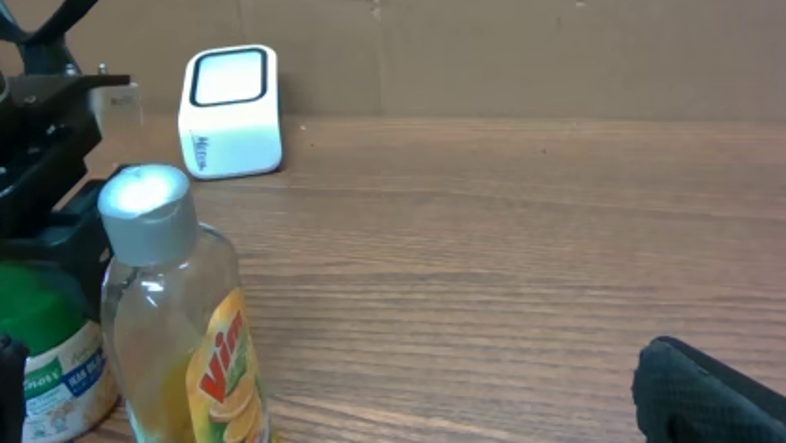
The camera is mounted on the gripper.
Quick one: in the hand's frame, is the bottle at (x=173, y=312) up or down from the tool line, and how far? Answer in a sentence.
Shift 7.1 centimetres down.
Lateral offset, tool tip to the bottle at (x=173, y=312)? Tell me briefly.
6.0 centimetres to the left.
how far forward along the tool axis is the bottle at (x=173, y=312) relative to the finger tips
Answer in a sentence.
That'd be 9.6 centimetres.
